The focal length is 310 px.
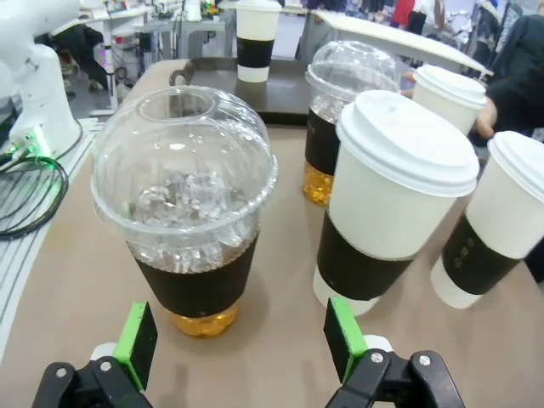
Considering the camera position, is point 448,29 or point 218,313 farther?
point 448,29

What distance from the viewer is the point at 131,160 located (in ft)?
0.385

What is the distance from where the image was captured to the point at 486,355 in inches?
8.72

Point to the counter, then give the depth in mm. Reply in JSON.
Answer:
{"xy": [51, 280], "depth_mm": 237}

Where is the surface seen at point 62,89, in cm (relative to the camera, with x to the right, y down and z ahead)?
(-47.8, -27.9, 54.7)

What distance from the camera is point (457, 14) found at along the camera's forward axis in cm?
367.5

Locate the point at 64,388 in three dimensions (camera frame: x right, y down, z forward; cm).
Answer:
(-6.1, 5.2, 6.5)

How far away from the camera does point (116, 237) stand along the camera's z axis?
0.286m

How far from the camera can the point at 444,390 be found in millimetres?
70

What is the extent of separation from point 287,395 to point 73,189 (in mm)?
332

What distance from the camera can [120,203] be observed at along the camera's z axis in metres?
0.114

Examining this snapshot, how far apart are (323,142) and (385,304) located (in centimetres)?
16.5

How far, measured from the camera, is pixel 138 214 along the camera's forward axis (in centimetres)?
11.3

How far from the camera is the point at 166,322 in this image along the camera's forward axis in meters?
0.230

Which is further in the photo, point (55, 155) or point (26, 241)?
point (55, 155)

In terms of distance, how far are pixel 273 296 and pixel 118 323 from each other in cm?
13.5

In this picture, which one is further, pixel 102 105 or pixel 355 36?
pixel 102 105

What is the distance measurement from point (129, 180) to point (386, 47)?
1.861 metres
